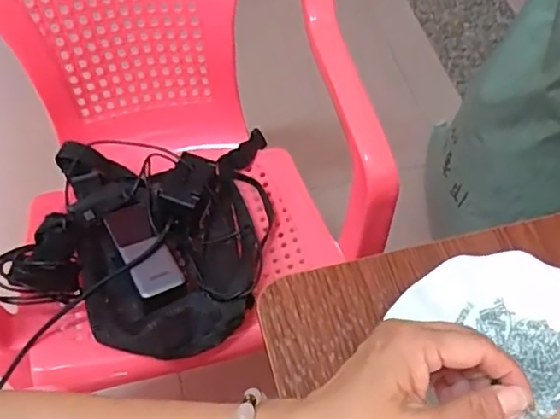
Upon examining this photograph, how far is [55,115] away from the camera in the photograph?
0.745 metres

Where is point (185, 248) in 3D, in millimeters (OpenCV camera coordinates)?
(-116, 49, 699)

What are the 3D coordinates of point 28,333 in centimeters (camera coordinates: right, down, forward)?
(-27.4, 13.6, 61.8)

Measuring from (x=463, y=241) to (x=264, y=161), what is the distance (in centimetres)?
37.0

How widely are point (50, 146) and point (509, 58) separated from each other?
0.614m

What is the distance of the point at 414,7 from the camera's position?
143.6 centimetres

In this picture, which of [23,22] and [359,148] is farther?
[23,22]

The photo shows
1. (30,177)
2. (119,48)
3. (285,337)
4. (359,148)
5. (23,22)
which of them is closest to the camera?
(285,337)

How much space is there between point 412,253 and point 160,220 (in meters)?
0.363

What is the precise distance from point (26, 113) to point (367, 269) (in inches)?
20.93

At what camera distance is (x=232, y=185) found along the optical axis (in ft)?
2.481

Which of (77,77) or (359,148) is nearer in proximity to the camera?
(359,148)

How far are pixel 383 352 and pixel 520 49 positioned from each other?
564mm

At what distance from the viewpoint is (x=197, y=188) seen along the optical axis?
67.2cm

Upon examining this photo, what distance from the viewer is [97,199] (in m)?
0.694

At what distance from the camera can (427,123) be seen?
1.316m

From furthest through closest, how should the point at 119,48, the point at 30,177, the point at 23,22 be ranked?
the point at 30,177 → the point at 119,48 → the point at 23,22

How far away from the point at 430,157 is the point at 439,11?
0.500 meters

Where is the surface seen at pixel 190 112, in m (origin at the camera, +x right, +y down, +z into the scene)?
(-0.121, -0.130, 0.781)

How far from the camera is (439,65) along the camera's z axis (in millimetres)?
1345

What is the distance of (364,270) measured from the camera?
0.435m

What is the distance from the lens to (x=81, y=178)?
725 millimetres

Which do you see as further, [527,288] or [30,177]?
[30,177]
